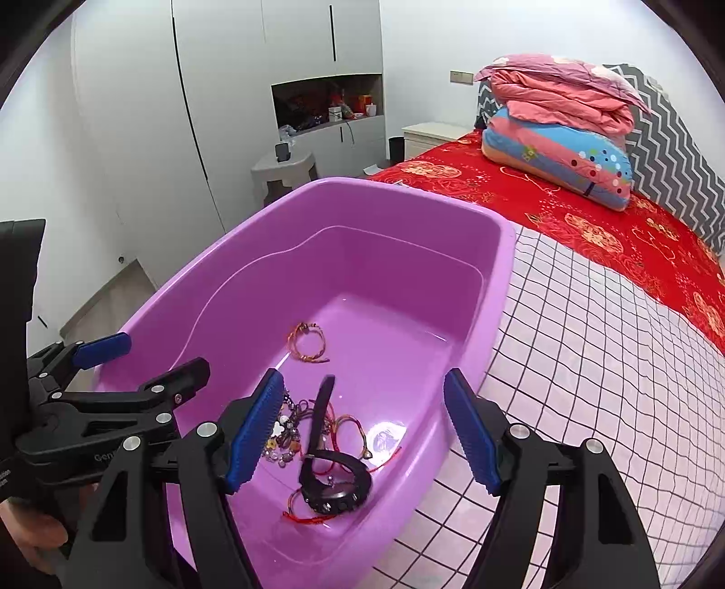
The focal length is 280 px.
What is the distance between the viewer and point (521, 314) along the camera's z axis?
1.305ft

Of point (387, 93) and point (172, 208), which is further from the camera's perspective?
point (387, 93)

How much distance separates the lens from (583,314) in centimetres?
39.3

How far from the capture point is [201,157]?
3.589 feet

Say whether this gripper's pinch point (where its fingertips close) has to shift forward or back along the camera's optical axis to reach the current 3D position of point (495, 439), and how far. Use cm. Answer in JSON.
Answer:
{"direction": "back", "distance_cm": 5.5}

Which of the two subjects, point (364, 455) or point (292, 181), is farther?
point (292, 181)

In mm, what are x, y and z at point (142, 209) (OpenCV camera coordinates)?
(-1097, -494, 981)

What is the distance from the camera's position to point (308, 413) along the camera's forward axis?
311mm

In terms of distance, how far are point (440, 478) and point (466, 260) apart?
242mm

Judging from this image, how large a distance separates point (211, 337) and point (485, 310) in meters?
0.259

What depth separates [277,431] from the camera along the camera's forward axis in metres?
0.293

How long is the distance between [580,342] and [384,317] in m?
0.332

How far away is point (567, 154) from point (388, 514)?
3.596ft

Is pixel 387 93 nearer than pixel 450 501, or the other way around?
pixel 450 501

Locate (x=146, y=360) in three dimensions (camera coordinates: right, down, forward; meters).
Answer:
(-0.200, 0.047, 0.195)

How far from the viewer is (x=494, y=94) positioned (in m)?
0.755

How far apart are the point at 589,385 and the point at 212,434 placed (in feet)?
1.487

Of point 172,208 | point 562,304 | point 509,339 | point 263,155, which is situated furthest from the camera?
point 263,155

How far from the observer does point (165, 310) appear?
20.6 cm

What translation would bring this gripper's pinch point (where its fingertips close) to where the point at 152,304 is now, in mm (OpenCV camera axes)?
(-188, -40, 64)

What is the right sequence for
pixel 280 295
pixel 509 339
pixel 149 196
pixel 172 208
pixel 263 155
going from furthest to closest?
pixel 263 155, pixel 172 208, pixel 149 196, pixel 509 339, pixel 280 295

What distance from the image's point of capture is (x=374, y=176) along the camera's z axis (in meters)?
0.789

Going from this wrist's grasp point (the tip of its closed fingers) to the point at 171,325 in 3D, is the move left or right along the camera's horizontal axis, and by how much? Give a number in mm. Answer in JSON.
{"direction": "left", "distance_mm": 182}

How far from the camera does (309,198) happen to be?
1.048ft

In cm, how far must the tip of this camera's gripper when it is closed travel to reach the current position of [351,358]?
23.7

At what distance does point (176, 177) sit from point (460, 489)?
5.157 ft

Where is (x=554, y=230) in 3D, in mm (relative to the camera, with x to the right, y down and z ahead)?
(495, -204, 583)
